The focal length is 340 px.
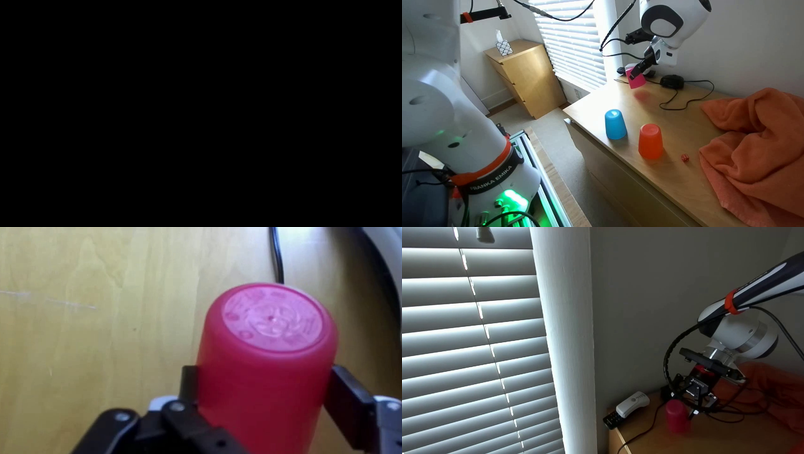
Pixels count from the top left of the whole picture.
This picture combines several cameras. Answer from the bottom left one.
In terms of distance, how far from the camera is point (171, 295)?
0.906 feet

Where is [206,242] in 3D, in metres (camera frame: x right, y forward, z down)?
(0.005, 0.296, -0.083)

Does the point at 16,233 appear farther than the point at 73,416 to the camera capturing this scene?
Yes

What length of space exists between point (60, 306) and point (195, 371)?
167 millimetres

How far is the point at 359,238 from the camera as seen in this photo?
29.0cm

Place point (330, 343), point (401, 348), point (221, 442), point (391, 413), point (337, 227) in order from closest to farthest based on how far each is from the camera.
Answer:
point (221, 442), point (391, 413), point (330, 343), point (401, 348), point (337, 227)

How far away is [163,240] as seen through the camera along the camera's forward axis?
0.972 ft

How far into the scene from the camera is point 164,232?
29.9 centimetres

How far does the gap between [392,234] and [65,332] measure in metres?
0.246

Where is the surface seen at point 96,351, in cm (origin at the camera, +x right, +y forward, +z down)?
(-7.9, 25.8, 0.8)

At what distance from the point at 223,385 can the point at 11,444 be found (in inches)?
6.92

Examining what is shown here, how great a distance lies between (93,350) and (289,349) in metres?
0.172

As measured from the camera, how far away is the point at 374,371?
0.254 meters

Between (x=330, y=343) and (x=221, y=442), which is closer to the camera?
(x=221, y=442)

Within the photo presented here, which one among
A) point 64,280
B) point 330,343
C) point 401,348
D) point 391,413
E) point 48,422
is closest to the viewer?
point 391,413

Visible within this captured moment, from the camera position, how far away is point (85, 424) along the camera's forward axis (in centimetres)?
23.8

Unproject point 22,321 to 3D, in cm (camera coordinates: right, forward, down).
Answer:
(-14.0, 26.8, -1.5)

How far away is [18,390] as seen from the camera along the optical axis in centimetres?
24.7

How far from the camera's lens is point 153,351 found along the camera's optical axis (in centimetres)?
25.9

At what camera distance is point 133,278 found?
0.282m

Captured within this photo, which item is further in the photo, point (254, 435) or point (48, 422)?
point (48, 422)

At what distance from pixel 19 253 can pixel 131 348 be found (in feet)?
0.432

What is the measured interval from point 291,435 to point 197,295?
0.508 feet
